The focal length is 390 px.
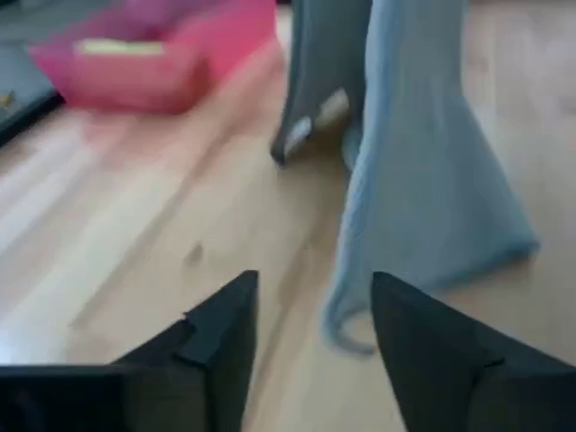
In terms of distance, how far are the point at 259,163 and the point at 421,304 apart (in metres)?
0.248

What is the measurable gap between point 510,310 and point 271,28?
0.449m

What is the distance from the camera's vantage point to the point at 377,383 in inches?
7.00

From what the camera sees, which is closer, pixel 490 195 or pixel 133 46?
pixel 490 195

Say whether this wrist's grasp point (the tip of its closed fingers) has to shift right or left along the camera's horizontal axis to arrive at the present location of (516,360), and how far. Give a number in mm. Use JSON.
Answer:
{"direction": "right", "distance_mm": 27}

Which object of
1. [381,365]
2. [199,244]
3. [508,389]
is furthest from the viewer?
[199,244]

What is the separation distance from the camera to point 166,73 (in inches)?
14.31

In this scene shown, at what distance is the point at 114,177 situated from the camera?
1.091 ft

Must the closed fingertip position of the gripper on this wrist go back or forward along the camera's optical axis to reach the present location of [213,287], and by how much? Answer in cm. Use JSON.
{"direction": "forward", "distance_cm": 12.1}

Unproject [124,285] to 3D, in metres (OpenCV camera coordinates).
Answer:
(-0.103, 0.044, 0.242)

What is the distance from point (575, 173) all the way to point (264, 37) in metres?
0.383

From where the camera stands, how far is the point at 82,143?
387 mm

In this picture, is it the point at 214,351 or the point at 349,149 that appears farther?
the point at 349,149

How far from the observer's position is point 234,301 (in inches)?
3.26

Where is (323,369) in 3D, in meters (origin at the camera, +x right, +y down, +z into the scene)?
(0.017, 0.073, 0.186)

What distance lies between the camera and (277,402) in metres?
0.177

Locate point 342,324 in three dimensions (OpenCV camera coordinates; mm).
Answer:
(28, 56, 202)

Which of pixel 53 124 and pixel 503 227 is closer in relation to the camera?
pixel 503 227

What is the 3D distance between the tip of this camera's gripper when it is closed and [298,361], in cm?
9.6

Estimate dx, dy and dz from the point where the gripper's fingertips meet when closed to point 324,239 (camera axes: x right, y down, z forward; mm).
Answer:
(15, -5, 137)

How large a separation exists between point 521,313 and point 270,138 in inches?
9.08

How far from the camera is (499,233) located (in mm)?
219

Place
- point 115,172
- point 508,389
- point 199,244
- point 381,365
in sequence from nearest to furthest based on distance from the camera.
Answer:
1. point 508,389
2. point 381,365
3. point 199,244
4. point 115,172

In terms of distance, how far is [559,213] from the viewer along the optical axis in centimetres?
23.5

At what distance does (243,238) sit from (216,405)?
0.643ft

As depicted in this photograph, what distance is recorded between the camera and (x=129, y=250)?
0.264 m

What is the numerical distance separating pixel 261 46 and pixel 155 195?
0.283m
